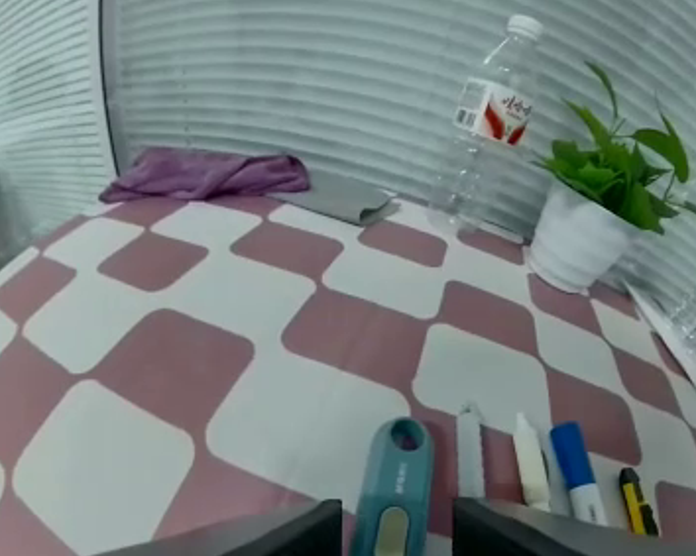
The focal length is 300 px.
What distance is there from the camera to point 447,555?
83mm

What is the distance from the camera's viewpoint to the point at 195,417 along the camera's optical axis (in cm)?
13.0

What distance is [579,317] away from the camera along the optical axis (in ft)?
0.787

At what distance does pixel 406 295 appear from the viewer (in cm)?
22.6

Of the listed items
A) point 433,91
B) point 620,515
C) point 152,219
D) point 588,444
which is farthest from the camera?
point 433,91

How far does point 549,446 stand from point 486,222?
0.317 meters

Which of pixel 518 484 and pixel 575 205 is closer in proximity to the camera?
pixel 518 484

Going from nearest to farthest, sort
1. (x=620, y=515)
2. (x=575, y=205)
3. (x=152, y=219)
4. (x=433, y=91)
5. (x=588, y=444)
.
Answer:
(x=620, y=515), (x=588, y=444), (x=575, y=205), (x=152, y=219), (x=433, y=91)

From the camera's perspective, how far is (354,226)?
307 mm

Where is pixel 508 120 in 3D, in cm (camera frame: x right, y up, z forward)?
(14.2, 15.6, 25.1)

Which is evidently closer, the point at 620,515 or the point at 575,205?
the point at 620,515

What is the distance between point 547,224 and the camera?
0.269 metres

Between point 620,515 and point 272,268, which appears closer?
point 620,515

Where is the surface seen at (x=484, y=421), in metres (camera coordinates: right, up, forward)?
(0.076, -0.079, 0.140)

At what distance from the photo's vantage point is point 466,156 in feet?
0.931

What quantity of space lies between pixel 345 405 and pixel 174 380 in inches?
3.70

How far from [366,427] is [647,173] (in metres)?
0.326

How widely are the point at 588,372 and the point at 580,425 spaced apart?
0.199 feet

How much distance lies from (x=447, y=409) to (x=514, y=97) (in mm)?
278

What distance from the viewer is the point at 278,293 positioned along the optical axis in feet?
0.691

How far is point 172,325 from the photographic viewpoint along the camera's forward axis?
177 mm

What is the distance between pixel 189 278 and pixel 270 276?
6.0cm

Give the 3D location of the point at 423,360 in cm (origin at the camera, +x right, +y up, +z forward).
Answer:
(4.7, -5.0, 17.4)
